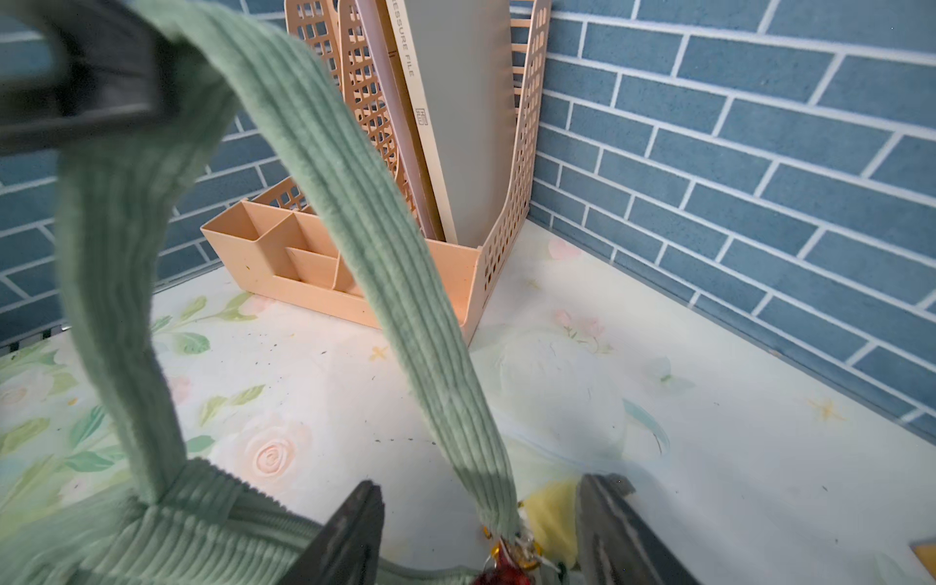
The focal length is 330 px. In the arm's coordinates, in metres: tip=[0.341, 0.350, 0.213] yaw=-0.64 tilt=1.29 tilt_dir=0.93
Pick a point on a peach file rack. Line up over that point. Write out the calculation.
Peach file rack: at (271, 242)
Going straight down, the gripper lands at: (474, 490)
Offset right in the picture ≈ -0.238 m
Offset up in the picture ≈ 0.289 m
Picture right, in the arm's axes = (cos(yaw), sin(yaw)) = (cos(-0.64), sin(-0.64)) = (0.802, -0.597)
Picture up, in the arm's axes = (-sin(yaw), cos(yaw)) = (0.597, 0.802)
Move = offset right · picture right + offset up · picture up = -0.238 · (0.802, -0.597) + 0.289 · (0.597, 0.802) = (-0.018, 0.374) m
Goal = tip + move = (0.341, 0.350) + (-0.018, 0.374) = (0.323, 0.724) m
Distance to move = √((-0.018)² + 0.374²) = 0.374 m
Lined up already (within 0.02 m)? 0.374 ≥ 0.02, so no
